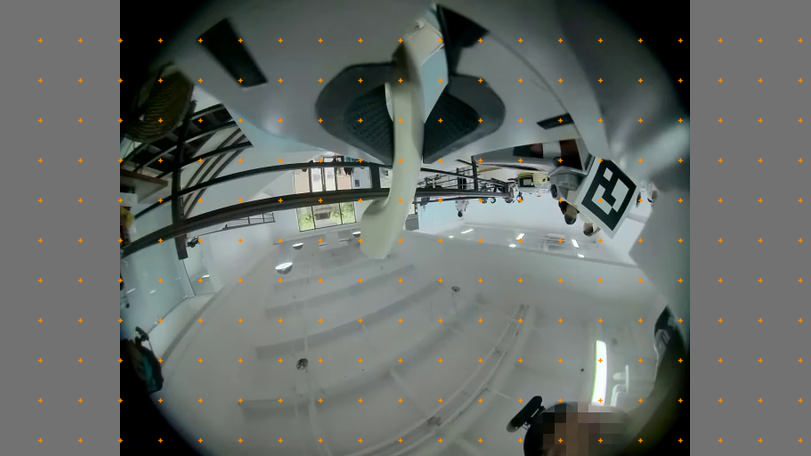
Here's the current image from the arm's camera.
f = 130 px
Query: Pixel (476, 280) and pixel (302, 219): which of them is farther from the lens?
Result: pixel (302, 219)
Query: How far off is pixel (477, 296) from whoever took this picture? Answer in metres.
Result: 3.25 metres
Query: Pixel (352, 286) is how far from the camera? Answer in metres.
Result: 4.10 metres
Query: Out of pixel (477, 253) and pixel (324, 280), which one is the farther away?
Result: pixel (324, 280)
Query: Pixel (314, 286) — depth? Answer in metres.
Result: 4.00 metres
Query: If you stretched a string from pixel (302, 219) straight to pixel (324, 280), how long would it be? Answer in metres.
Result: 3.21 metres
